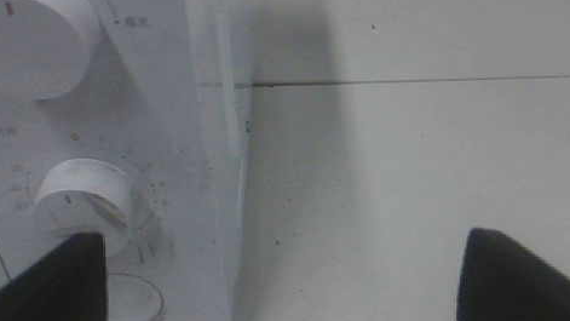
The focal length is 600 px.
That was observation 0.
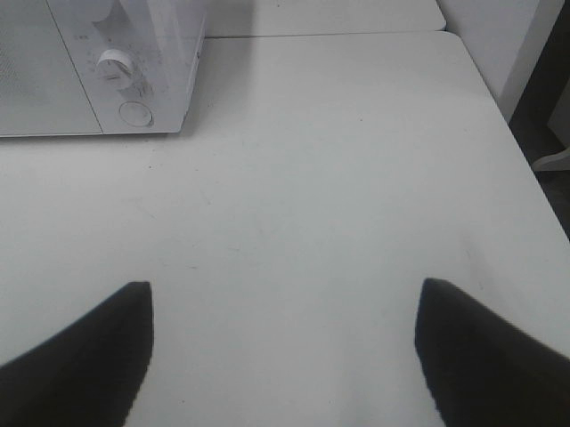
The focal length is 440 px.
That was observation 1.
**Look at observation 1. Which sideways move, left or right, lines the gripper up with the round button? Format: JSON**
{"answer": "left"}

